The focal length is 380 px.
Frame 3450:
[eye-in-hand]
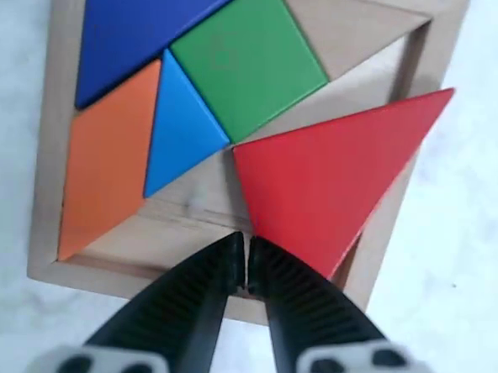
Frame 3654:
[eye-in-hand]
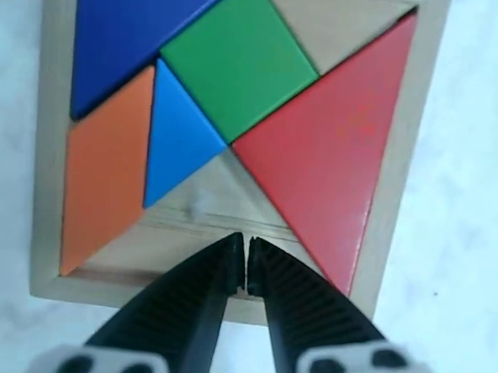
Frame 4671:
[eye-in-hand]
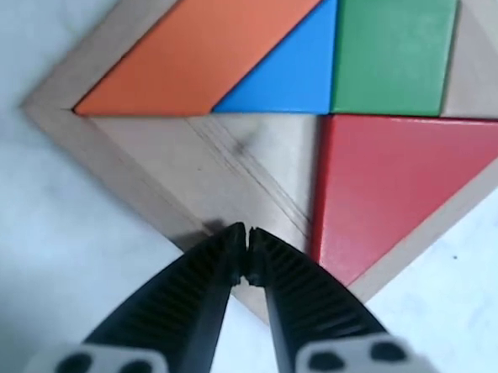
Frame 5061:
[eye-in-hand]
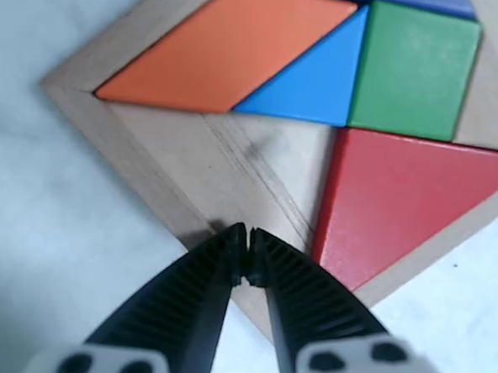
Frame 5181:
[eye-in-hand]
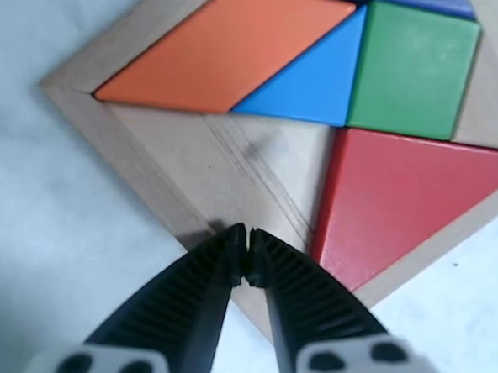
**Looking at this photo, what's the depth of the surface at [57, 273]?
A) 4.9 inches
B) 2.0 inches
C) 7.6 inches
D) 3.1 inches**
A) 4.9 inches

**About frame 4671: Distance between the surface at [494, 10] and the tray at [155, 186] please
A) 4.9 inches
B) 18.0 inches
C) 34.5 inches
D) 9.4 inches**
A) 4.9 inches

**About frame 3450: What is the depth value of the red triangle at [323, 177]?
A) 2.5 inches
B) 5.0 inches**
B) 5.0 inches

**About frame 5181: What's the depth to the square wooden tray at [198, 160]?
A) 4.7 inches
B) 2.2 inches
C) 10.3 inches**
A) 4.7 inches

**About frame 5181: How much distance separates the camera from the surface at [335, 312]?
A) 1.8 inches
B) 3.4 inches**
B) 3.4 inches

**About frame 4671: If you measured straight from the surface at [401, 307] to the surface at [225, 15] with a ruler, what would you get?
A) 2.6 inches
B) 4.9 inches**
B) 4.9 inches

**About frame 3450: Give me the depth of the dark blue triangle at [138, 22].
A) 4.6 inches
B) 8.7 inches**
A) 4.6 inches

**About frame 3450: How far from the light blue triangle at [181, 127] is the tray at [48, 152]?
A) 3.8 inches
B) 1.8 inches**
B) 1.8 inches

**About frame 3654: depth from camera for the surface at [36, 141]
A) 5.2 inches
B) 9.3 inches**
A) 5.2 inches

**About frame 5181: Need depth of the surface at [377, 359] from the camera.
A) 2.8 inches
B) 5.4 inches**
A) 2.8 inches

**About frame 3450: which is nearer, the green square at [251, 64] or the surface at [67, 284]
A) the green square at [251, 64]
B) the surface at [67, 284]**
A) the green square at [251, 64]

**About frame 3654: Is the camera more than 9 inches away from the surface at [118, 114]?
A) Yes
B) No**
B) No

